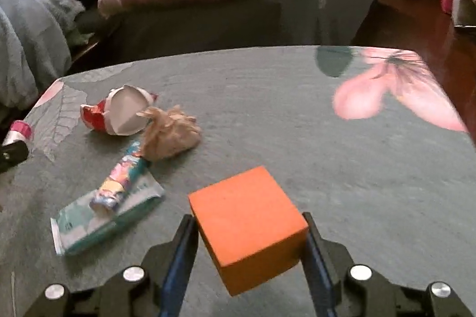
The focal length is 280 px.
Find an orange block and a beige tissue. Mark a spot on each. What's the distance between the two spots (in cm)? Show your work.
Orange block: pixel (253, 232), depth ≈ 9.2 cm
Beige tissue: pixel (173, 132), depth ≈ 21.1 cm
Offset in the image plane ≈ 7.3 cm
Depth offset = 21.1 − 9.2 = 11.9 cm
Straight-line distance = √(offset in the image plane² + depth offset²) = √(7.3² + 11.9²) = 14.0 cm
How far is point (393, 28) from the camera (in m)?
1.455
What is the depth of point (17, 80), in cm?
44.9
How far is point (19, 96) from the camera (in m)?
0.458
